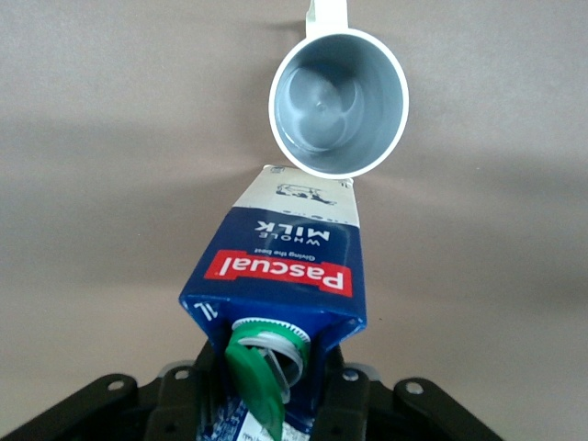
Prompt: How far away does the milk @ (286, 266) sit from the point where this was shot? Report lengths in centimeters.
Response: 14.4 cm

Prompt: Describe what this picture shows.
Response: A black gripper holds a blue and white Pascual milk carton with an open green cap, next to an empty white mug on a plain beige-grey surface.

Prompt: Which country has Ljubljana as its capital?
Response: Ljubljana is the capital of Slovenia.

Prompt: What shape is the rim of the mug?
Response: The rim of the mug is round.

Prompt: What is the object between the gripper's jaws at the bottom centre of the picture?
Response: It is a carton of Pascual whole milk.

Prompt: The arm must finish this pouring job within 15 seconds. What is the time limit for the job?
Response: 15 seconds

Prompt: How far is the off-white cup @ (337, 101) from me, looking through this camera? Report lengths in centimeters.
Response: 29.5 cm

